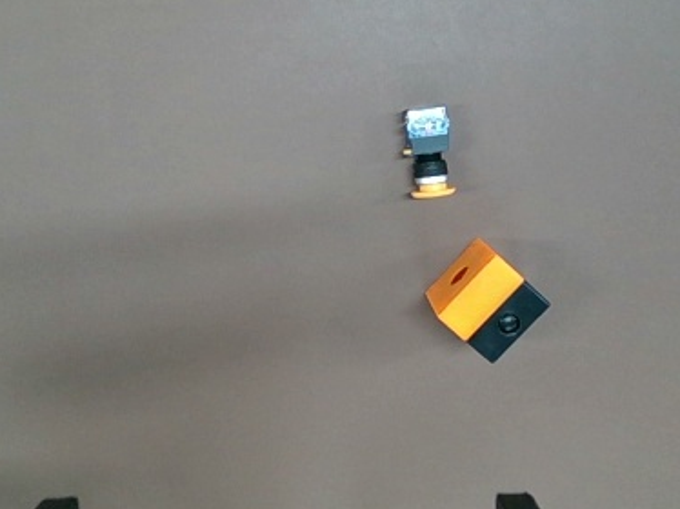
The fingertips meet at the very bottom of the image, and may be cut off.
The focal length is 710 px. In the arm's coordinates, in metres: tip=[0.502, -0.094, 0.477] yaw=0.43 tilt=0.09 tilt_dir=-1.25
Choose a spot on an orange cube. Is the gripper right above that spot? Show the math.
Orange cube: pixel (484, 302)
Where the gripper would land: (322, 210)
Error right in the picture ≈ 0.132 m
Error up in the picture ≈ -0.067 m
Picture right, in the arm's axes = (cos(yaw), sin(yaw)) = (cos(0.43), sin(0.43)) = (0.909, 0.417)
Picture up, in the arm's axes = (-sin(yaw), cos(yaw)) = (-0.417, 0.909)
Move = error right × picture right + error up × picture up = 0.132 × (0.909, 0.417) + (-0.067) × (-0.417, 0.909) = (0.148, -0.006) m
New position = tip + move = (0.502, -0.094) + (0.148, -0.006) = (0.650, -0.100) m
Distance to move = √(0.148² + (-0.006)²) = 0.148 m
Lined up (within 0.02 m)? 0.148 ≥ 0.02, so no
